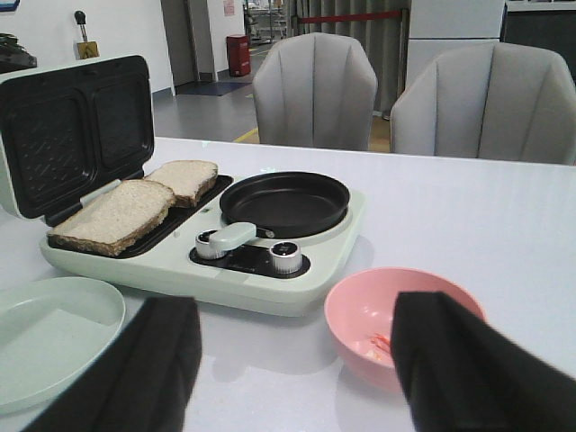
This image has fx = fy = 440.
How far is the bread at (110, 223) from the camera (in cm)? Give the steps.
Actual span ≈ 13.1 cm
Opposite edges: (75, 249), (164, 186)
Span in the image = √((164 - 75)² + (249 - 186)²) = 109 px
Distance = focal length · actual span / span in the image = 440 · 13.1 / 109 = 52.9 cm
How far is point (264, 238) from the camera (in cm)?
49.4
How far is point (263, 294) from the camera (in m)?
0.417
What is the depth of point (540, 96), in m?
1.143
